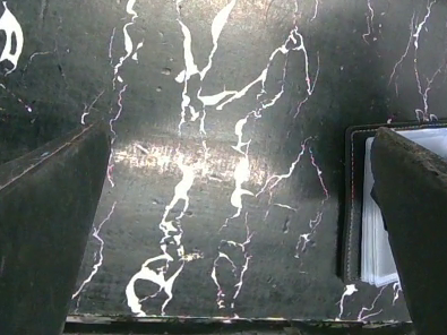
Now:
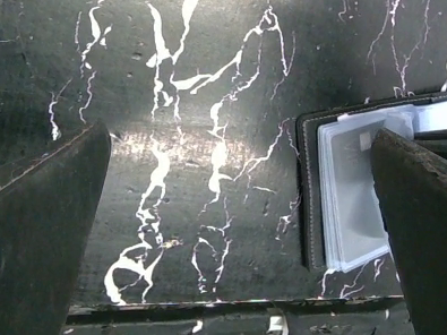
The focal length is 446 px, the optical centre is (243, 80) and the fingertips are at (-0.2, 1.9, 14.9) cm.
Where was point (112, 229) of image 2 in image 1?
[135, 239]
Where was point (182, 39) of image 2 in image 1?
[210, 55]
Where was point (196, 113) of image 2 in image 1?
[221, 128]
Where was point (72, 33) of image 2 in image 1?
[107, 47]
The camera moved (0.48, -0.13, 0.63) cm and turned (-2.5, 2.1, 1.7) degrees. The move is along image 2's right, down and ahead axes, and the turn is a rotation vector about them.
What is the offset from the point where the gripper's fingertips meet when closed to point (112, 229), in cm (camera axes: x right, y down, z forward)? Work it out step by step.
Match in image 1: (135, 239)
Lens distortion: small
With the camera's turn undone = (135, 239) rotated by (2.5, -2.1, -1.7) degrees = (124, 222)
Parallax in x = 124 - 112 = 12 px
Pixels from centre = 124 - 243 = -119 px
Depth = (focal length * move right - pixels from centre * move ahead) / parallax = (446 * 0.48 - (-119) * 0.63) / 12 = (214.08 - (-74.97)) / 12 = 289.05 / 12 = 24.1 cm
Right of the camera = (x - centre x) * depth / focal length = (112 - 243) * 24.1 / 446 = -7.1 cm
Down from the camera = (y - centre y) * depth / focal length = (229 - 80) * 24.1 / 446 = 8.1 cm
From the fingertips = (right, down, depth) - fingertips = (-7.1, 8.1, 24.1) - (-0.2, 1.9, 14.9) = (-6.9, 6.2, 9.2) cm
Between the fingers? no
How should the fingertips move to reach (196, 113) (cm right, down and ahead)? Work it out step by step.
Match in image 1: (221, 128)
Lens distortion: small
With the camera's turn undone = (221, 128) rotated by (2.5, -2.1, -1.7) degrees = (206, 109)
Parallax in x = 206 - 196 = 10 px
Pixels from centre = 206 - 243 = -37 px
Depth = (focal length * move right - pixels from centre * move ahead) / parallax = (446 * 0.48 - (-37) * 0.63) / 10 = (214.08 - (-23.31)) / 10 = 237.39 / 10 = 23.7 cm
Right of the camera = (x - centre x) * depth / focal length = (196 - 243) * 23.7 / 446 = -2.5 cm
Down from the camera = (y - centre y) * depth / focal length = (113 - 80) * 23.7 / 446 = 1.8 cm
From the fingertips = (right, down, depth) - fingertips = (-2.5, 1.8, 23.7) - (-0.2, 1.9, 14.9) = (-2.3, -0.1, 8.8) cm
Between the fingers? no
